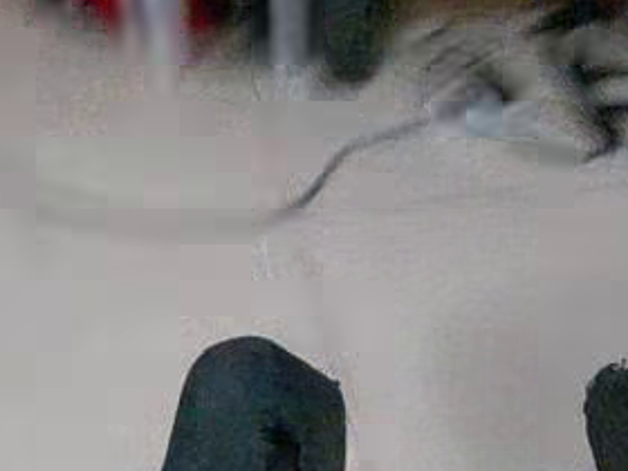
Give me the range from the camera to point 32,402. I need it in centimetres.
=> 93.8
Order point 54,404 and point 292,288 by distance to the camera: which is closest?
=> point 54,404
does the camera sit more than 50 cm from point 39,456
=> yes
